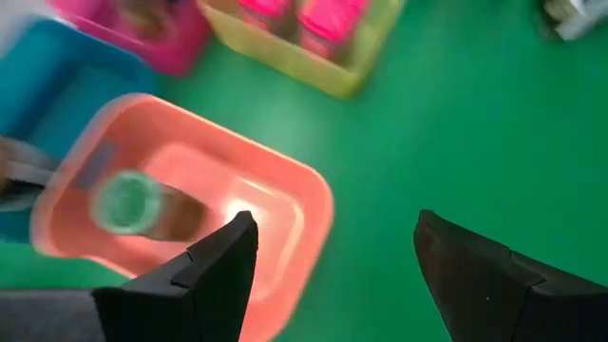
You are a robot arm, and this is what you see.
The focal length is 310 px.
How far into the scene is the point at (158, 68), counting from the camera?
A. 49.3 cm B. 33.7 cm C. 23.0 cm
B
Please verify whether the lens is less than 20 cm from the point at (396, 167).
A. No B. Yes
A
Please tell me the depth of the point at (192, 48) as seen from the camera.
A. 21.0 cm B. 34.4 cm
B
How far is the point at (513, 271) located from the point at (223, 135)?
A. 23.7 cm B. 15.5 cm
A
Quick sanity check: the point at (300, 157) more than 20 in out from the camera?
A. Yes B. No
B
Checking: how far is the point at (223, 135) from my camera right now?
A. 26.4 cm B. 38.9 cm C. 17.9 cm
A
